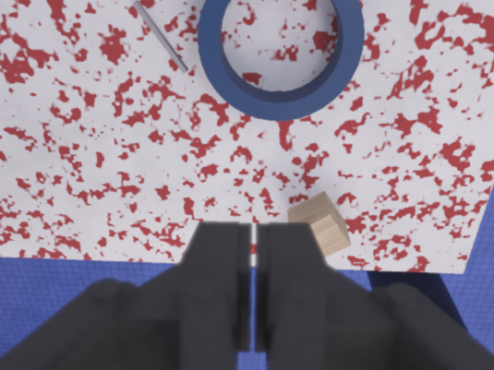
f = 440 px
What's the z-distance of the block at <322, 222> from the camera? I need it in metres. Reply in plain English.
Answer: The block at <322, 222> sits about 0.318 m away.
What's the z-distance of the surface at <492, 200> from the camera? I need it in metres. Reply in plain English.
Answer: The surface at <492, 200> sits about 1.057 m away.
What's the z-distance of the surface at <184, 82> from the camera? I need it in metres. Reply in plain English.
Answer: The surface at <184, 82> sits about 0.305 m away.
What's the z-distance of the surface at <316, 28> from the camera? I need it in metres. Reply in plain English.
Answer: The surface at <316, 28> sits about 0.284 m away.
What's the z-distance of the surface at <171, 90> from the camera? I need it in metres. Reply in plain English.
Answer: The surface at <171, 90> sits about 0.309 m away.
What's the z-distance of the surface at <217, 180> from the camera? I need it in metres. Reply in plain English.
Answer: The surface at <217, 180> sits about 0.343 m away.
